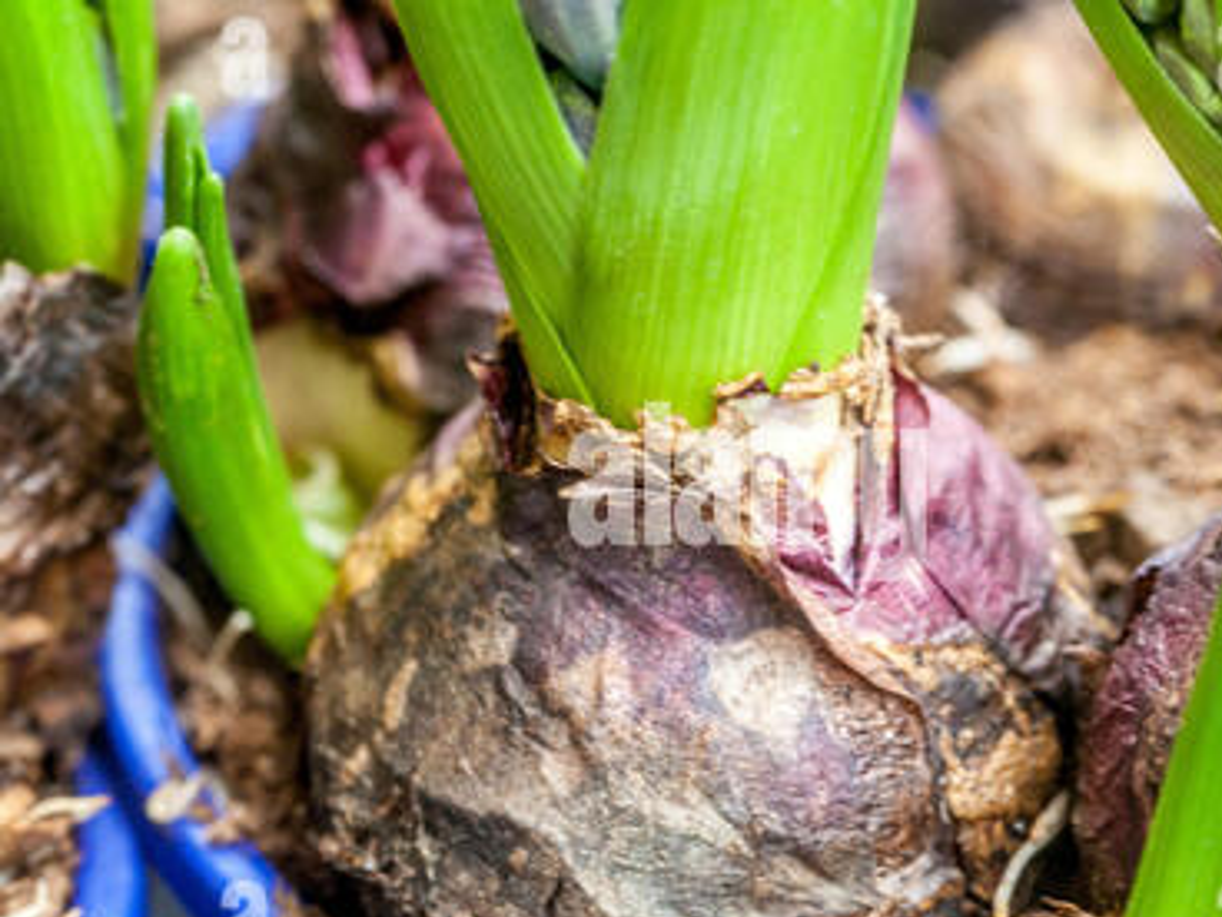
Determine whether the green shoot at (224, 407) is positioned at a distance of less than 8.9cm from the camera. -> No.
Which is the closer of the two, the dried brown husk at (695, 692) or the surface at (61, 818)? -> The dried brown husk at (695, 692) is nearer the lens.
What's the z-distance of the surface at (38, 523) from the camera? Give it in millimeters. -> Close to 206mm.
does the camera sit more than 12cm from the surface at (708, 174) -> Yes.
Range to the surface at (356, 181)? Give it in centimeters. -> I'd estimate 23.2cm.
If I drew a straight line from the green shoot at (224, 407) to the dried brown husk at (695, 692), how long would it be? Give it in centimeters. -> Somewhere around 4.2cm.
